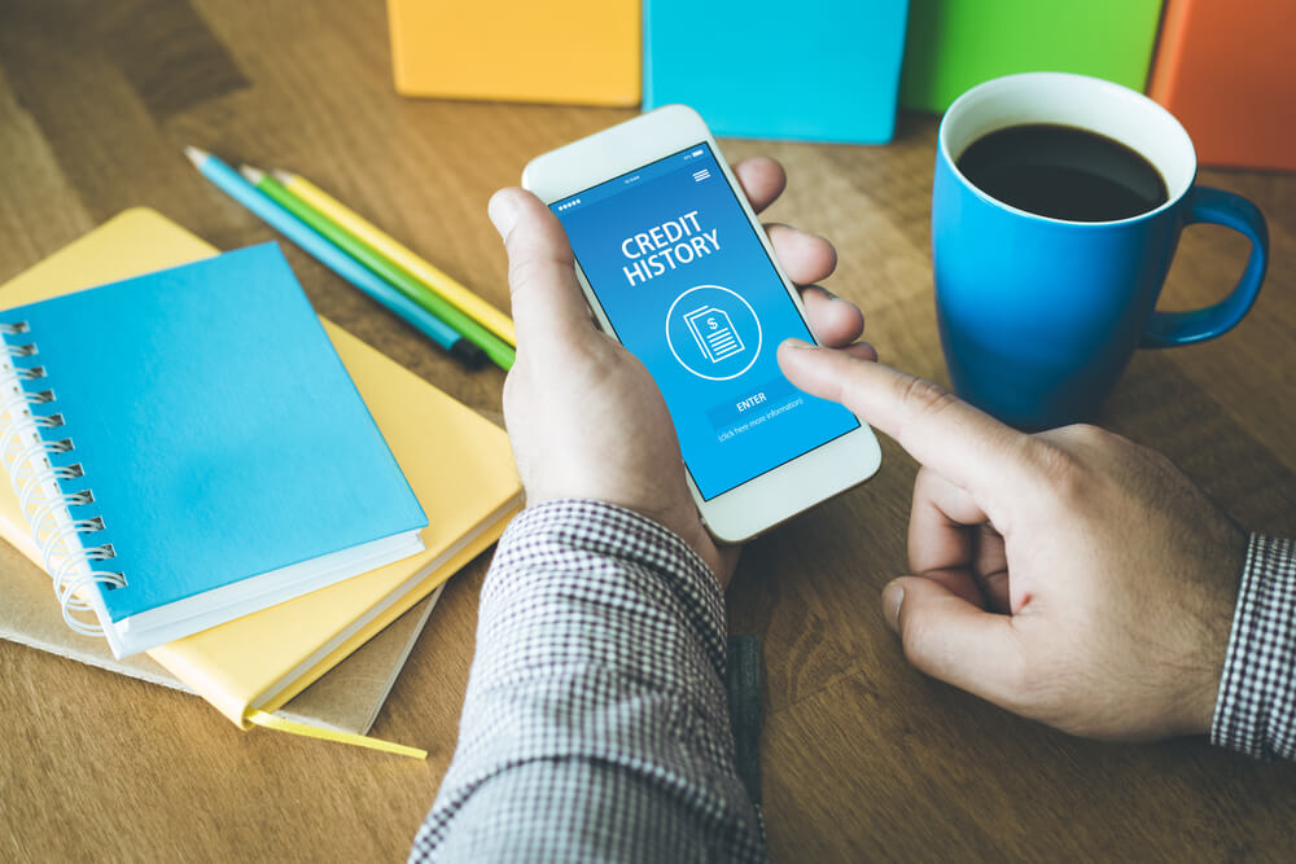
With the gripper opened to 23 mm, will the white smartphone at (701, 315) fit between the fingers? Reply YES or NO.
NO
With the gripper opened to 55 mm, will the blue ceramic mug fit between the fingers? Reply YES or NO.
NO
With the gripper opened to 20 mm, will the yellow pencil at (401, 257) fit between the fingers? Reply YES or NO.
YES
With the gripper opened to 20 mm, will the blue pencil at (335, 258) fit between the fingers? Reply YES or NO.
YES
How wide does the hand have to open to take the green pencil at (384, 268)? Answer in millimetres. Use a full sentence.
The green pencil at (384, 268) measures 6 mm across.
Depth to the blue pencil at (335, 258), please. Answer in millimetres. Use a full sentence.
The blue pencil at (335, 258) is at a depth of 570 mm.
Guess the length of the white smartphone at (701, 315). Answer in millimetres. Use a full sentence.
The overall length of the white smartphone at (701, 315) works out to 137 mm.
